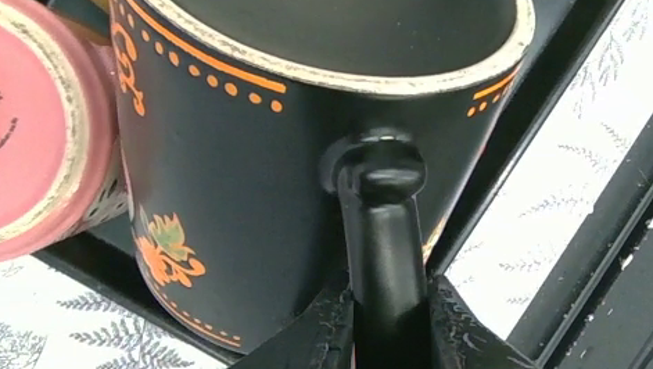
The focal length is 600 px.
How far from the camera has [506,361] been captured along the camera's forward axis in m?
0.084

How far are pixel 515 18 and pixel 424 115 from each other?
0.043 m

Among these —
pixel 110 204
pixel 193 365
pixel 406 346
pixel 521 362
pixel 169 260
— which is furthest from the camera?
pixel 193 365

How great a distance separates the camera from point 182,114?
0.128 metres

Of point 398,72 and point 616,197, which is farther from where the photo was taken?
point 616,197

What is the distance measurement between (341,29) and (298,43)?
0.014 m

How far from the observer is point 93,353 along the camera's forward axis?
314 millimetres

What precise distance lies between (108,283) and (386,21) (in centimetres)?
20.5

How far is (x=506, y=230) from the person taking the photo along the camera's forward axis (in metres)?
0.315

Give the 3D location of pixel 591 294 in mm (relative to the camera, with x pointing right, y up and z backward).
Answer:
(151, -63, -321)

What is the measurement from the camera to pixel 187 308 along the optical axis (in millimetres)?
164

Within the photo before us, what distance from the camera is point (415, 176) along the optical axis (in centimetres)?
12.0

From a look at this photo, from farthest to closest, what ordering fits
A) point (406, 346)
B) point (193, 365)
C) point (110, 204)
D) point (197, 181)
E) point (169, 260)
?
point (193, 365), point (110, 204), point (169, 260), point (197, 181), point (406, 346)

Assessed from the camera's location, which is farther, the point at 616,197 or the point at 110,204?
the point at 616,197

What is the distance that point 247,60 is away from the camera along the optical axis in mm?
115

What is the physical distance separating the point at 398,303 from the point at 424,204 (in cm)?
3.3

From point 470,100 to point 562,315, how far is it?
23.9 centimetres

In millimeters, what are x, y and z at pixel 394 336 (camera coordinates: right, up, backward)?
(13, -29, -112)

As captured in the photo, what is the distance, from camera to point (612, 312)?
0.321 meters

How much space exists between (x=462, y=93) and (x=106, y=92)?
119 millimetres

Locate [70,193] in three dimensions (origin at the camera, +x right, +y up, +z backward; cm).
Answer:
(-7.7, -0.3, -19.1)

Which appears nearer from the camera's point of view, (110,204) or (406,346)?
(406,346)

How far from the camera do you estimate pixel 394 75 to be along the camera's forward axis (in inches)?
4.83
